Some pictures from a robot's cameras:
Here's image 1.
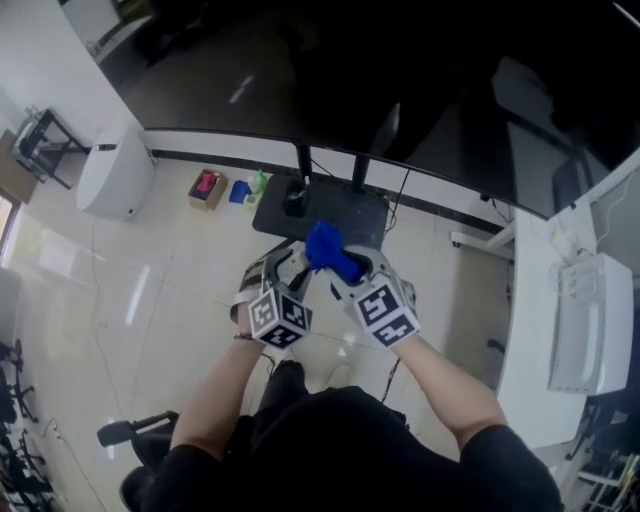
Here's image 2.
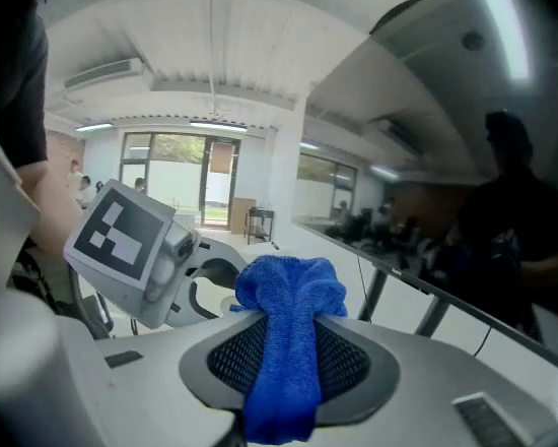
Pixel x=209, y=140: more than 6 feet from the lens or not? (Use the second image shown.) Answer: Yes
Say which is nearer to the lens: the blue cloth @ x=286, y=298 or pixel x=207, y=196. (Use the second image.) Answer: blue cloth @ x=286, y=298
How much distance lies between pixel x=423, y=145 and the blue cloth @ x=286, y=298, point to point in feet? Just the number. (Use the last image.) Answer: 1.1
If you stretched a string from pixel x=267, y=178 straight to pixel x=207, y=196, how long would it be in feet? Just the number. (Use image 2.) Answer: 5.1
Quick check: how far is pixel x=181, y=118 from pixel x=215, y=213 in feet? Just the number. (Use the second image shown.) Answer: 7.9
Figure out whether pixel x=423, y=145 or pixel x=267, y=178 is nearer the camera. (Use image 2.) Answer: pixel x=423, y=145
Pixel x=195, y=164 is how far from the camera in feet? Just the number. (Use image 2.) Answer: 11.4
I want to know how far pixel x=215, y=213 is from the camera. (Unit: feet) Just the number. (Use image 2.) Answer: 12.6
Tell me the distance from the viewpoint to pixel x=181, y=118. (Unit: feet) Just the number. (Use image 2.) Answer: 9.3
